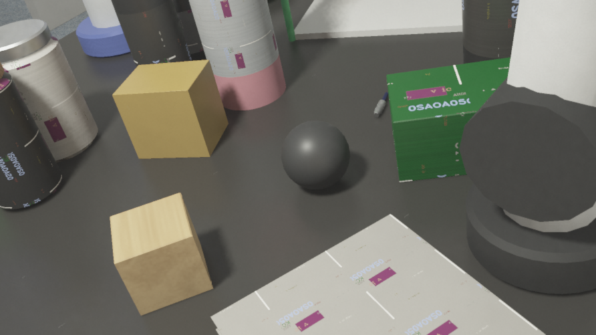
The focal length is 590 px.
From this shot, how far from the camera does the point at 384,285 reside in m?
0.382

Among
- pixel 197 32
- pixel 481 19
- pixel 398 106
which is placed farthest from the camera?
pixel 197 32

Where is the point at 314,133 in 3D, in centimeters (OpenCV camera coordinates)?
(1.3, -2.6, 46.5)

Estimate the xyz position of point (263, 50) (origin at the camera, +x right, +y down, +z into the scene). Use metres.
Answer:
(-0.035, -0.119, 0.603)

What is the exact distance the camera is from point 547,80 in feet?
1.004

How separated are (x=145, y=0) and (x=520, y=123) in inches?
16.18

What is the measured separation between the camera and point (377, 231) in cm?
42.3

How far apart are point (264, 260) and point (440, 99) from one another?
18.5cm

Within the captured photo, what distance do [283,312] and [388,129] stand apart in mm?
234

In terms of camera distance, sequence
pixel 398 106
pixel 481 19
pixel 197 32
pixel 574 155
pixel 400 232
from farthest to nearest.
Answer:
pixel 197 32 > pixel 481 19 > pixel 398 106 > pixel 400 232 > pixel 574 155

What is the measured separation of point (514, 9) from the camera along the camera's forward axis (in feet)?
1.668

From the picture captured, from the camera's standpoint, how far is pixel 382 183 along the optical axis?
0.488 meters

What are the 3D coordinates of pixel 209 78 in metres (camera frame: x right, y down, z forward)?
(-0.086, -0.086, 0.571)

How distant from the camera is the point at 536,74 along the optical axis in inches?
12.15

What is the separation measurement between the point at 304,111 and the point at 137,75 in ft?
0.553

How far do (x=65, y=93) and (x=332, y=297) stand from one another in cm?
36.2

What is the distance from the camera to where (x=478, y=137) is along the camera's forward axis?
1.109 feet

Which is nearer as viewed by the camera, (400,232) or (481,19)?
(400,232)

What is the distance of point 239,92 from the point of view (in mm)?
619

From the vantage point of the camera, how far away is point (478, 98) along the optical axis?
1.493ft

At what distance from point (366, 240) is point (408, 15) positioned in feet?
1.328

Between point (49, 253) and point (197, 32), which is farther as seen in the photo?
point (197, 32)

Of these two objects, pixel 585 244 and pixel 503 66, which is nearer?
pixel 585 244
